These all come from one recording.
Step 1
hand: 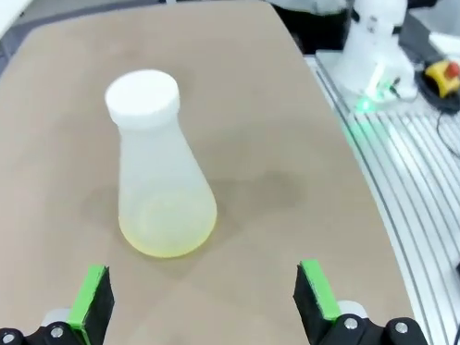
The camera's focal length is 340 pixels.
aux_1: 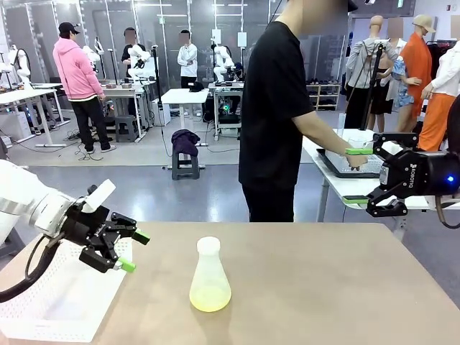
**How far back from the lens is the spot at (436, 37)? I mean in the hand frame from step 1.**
881 mm

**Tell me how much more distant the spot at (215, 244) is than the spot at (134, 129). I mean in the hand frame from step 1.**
120 mm

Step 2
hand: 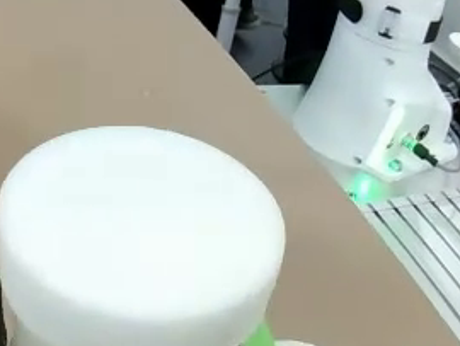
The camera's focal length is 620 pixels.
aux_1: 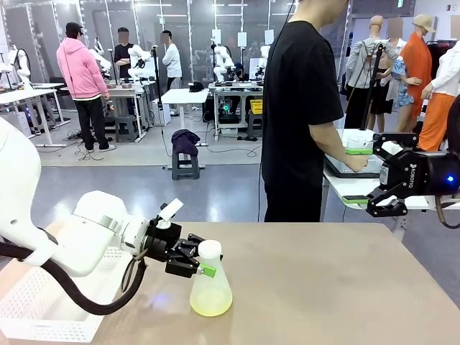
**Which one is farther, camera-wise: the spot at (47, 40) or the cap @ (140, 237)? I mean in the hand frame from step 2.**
the spot at (47, 40)

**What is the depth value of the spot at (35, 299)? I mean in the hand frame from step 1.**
284 mm

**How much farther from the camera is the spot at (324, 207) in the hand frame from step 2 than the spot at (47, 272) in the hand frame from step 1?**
107 mm

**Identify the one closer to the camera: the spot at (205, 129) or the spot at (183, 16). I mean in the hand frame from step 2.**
the spot at (205, 129)

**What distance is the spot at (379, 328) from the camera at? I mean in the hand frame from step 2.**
333 mm

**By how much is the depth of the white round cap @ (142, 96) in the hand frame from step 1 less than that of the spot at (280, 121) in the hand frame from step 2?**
271 mm

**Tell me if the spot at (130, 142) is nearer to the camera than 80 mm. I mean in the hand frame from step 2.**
no

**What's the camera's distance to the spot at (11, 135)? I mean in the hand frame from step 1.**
440 mm

